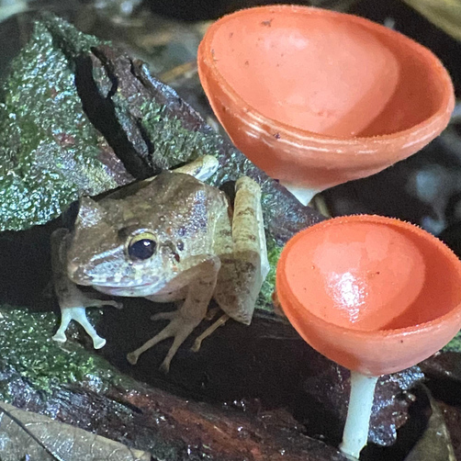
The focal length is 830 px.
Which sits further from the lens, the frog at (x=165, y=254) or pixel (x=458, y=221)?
Pixel (x=458, y=221), by depth.
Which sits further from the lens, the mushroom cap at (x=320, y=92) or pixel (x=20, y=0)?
Pixel (x=20, y=0), by depth.
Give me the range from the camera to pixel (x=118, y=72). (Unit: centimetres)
Depth: 13.1 centimetres.
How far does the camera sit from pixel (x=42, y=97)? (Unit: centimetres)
I'd say 13.1 centimetres.
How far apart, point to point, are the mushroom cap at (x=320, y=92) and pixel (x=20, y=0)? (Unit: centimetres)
Approximately 6.9 centimetres.
